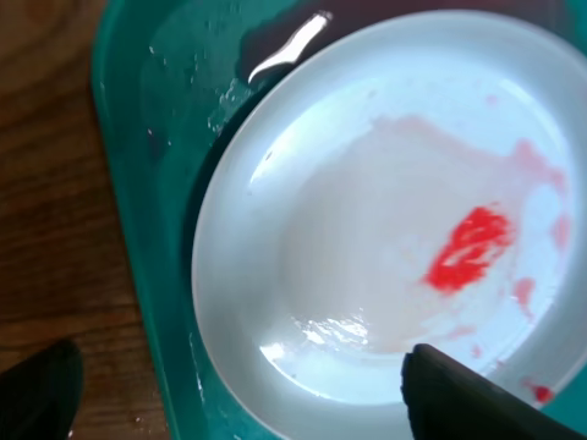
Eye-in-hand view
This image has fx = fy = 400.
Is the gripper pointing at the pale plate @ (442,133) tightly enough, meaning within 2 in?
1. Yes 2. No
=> 2
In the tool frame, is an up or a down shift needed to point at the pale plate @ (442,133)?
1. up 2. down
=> 1
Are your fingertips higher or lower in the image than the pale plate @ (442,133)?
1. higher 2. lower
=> 2
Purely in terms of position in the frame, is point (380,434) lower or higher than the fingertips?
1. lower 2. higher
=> 1
